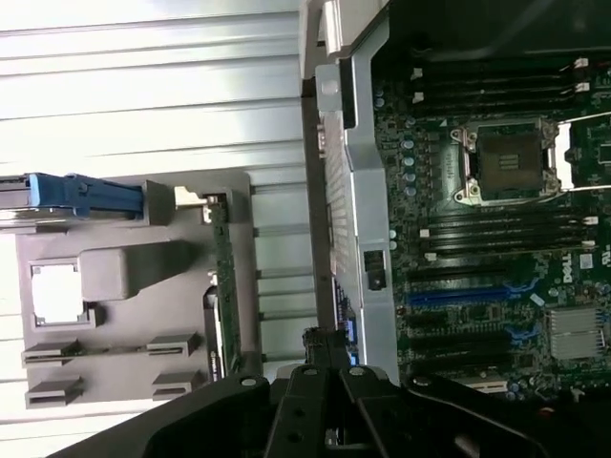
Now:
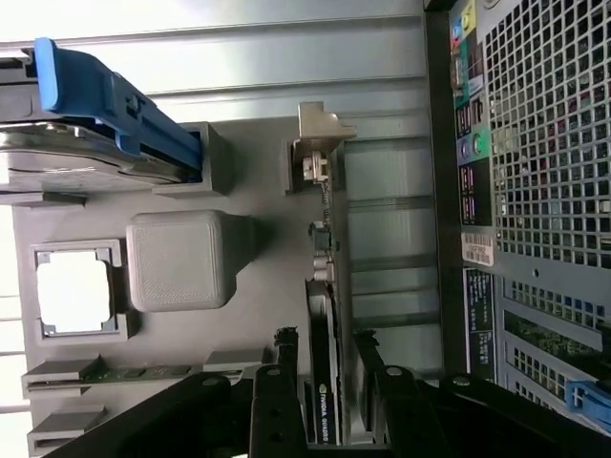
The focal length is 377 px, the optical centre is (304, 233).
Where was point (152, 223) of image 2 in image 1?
[89, 256]
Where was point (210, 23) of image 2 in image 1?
[155, 103]
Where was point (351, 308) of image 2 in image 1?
[257, 304]
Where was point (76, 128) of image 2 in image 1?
[51, 208]
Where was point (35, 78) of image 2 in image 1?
[30, 188]
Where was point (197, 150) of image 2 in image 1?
[139, 198]
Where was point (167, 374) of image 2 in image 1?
[122, 351]
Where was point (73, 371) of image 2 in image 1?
[56, 349]
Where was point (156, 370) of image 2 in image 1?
[115, 349]
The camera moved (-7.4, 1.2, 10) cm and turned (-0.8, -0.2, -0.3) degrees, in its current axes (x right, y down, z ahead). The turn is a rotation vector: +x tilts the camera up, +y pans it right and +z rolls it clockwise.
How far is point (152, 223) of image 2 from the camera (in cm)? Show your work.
Same point in image 1: (89, 256)
Lens distortion: small
Without the rotation = (89, 256) rotated by (0.8, 0.2, 0.3) degrees = (91, 250)
Shift in x = 91 - 152 = -61 px
Pixels from centre = 91 - 304 = -213 px
Depth = (focal length * move right - pixels from centre * move ahead) / shift = (377 * (-7.4) - (-213) * 10) / (-61) = (-2789.8 - (-2130)) / (-61) = -659.8 / (-61) = 10.8 cm
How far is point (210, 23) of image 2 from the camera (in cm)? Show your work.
Same point in image 1: (155, 103)
Lens distortion: small
Without the rotation = (155, 103) rotated by (0.8, 0.2, 0.3) degrees = (156, 96)
Shift in y = 96 - 23 = 73 px
Pixels from centre = 96 - 233 = -137 px
Depth = (focal length * move down - pixels from centre * move ahead) / shift = (377 * 1.2 - (-137) * 10) / 73 = (452.4 - (-1370)) / 73 = 1822.4 / 73 = 25.0 cm
